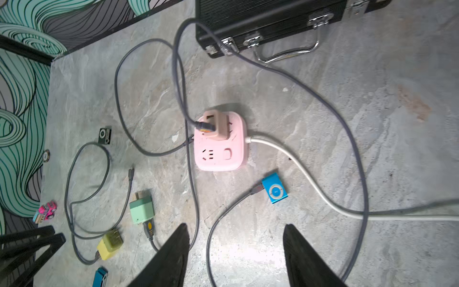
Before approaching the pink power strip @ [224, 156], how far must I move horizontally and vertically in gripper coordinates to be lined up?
left 1.8 centimetres, down 5.9 centimetres
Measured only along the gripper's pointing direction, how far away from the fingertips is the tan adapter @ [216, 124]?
approximately 16.6 centimetres
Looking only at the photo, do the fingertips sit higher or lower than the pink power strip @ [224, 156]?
lower
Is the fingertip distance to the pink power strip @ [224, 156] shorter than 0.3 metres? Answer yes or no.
yes
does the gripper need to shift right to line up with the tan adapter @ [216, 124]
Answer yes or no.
no
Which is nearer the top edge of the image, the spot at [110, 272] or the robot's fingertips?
the robot's fingertips
